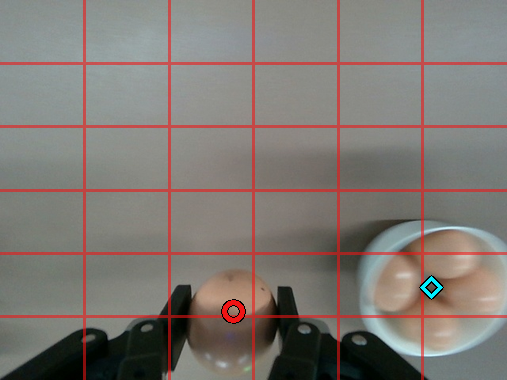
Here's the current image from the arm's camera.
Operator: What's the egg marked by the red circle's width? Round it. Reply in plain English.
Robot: Close to 5 cm.
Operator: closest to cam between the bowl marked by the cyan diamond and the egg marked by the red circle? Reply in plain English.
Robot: The egg, by the look of it.
